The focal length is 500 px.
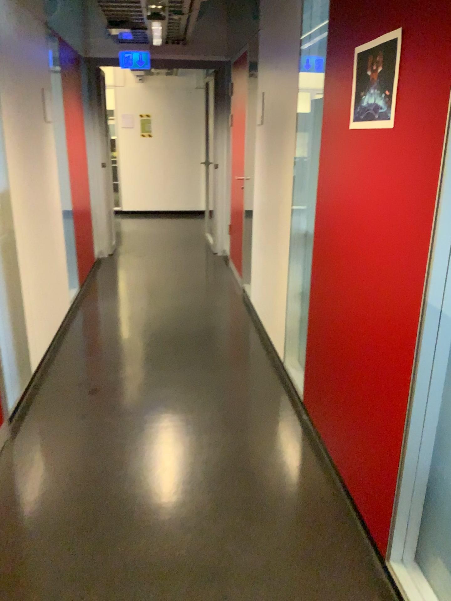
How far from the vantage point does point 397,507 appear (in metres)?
1.64

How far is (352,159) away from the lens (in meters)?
1.91

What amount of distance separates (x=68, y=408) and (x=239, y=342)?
4.36 feet

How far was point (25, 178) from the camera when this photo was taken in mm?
2809

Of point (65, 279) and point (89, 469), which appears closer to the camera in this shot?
point (89, 469)

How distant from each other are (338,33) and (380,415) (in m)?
1.48

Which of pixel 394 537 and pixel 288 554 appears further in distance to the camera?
pixel 288 554

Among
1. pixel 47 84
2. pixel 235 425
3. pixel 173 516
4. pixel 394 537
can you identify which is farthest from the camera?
pixel 47 84

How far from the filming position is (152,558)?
5.83ft

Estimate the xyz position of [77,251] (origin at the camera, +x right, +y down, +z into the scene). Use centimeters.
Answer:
(-137, -40, 468)

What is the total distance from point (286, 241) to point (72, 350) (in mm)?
1632

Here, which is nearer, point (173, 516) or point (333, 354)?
point (173, 516)

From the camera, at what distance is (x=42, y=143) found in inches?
127

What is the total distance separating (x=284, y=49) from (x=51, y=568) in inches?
123

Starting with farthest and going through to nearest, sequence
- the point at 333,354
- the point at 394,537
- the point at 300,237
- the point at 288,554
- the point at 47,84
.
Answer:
the point at 47,84
the point at 300,237
the point at 333,354
the point at 288,554
the point at 394,537

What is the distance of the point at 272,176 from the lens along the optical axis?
3.59 m

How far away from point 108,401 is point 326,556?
147 centimetres

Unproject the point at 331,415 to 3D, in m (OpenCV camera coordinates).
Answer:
(0.48, 0.55, 2.26)

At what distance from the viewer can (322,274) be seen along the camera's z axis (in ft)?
7.84

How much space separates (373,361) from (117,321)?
8.59 feet

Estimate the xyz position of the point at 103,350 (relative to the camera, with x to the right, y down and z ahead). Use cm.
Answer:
(-84, 39, 348)

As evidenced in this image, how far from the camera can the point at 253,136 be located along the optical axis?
12.9 ft

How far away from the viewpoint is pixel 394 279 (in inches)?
61.9
